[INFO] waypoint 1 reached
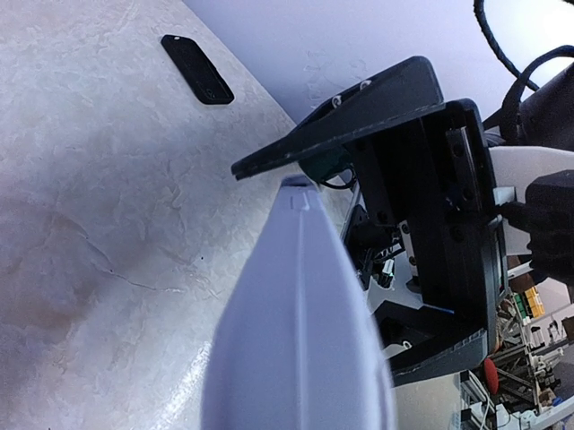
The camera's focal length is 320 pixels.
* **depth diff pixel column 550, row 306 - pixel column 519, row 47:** 2.41m
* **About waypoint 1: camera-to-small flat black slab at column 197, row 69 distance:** 0.44m
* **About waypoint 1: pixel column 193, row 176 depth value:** 0.35m
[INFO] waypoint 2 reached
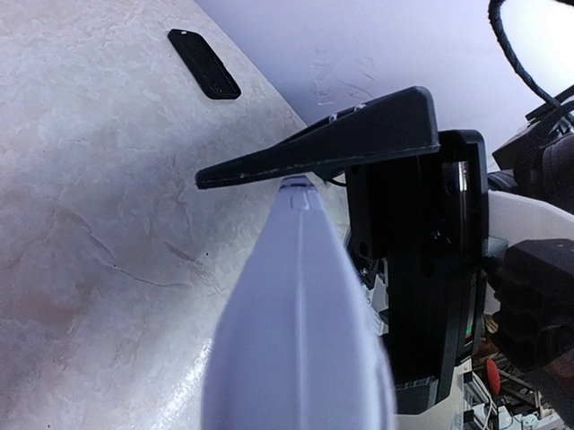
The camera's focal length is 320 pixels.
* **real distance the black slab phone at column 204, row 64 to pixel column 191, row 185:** 0.23m
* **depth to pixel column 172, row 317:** 0.24m
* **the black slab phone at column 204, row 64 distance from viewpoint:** 0.44m
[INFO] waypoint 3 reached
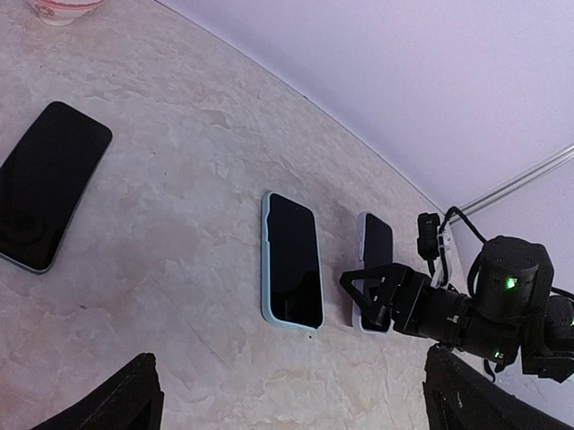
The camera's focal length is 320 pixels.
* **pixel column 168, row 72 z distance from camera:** 0.34m
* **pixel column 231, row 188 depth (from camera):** 0.33m
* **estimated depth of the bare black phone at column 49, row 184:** 0.19m
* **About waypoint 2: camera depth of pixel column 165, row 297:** 0.24m
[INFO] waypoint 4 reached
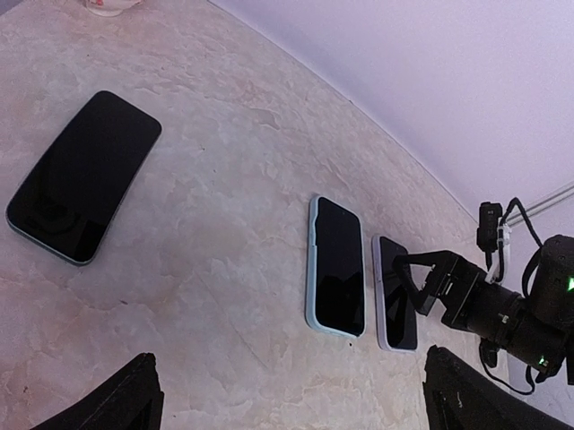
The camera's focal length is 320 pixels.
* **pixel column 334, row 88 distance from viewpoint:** 0.57m
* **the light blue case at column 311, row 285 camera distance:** 0.29m
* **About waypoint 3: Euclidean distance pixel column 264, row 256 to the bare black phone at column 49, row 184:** 0.21m
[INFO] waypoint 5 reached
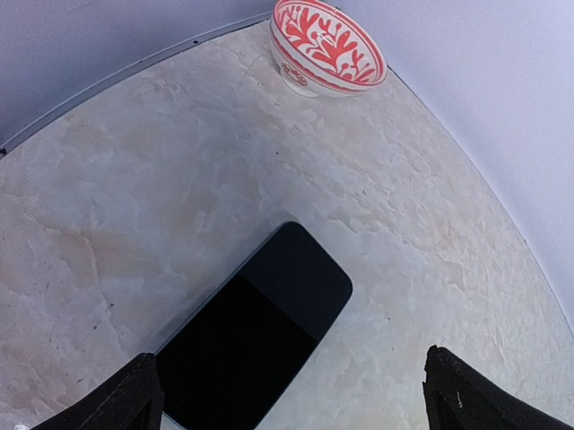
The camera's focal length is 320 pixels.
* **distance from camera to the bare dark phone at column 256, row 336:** 0.17m
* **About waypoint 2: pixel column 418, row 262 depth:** 0.12m
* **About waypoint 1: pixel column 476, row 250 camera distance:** 0.12m
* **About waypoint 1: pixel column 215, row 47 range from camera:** 0.55m
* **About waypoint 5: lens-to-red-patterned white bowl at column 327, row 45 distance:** 0.28m
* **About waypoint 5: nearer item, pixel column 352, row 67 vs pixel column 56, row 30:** Pixel column 56, row 30
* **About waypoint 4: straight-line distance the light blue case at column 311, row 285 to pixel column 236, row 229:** 0.09m
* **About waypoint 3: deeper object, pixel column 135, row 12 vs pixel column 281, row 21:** Pixel column 281, row 21
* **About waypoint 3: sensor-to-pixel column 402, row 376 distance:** 0.39m
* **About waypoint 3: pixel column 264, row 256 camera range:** 0.31m
